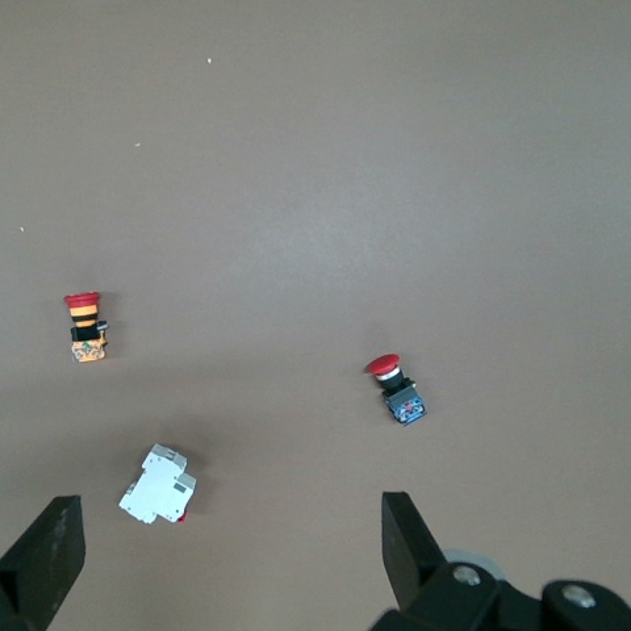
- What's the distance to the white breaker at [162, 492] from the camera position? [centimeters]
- 57.5 cm
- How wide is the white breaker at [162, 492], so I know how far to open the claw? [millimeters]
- 60 mm
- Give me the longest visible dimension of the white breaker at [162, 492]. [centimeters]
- 8.4 cm
